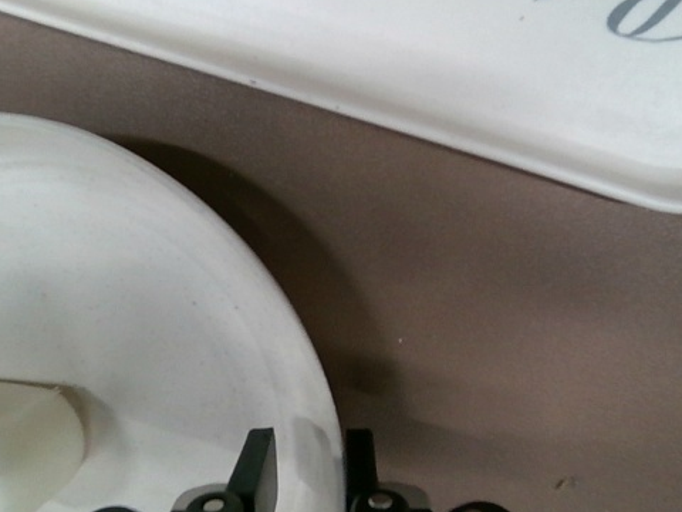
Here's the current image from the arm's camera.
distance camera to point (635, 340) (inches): 5.8
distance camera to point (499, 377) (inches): 6.2
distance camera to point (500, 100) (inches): 5.4
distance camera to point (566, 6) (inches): 5.1
